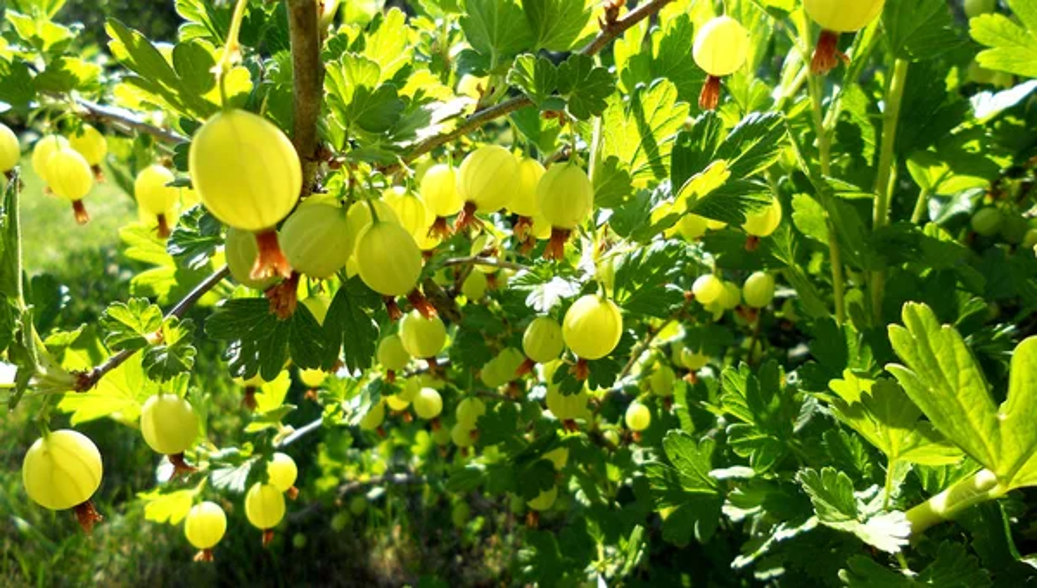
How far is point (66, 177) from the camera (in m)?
0.35
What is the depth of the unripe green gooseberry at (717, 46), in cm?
24.0
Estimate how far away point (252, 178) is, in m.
0.14
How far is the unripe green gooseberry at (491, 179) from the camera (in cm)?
22.4
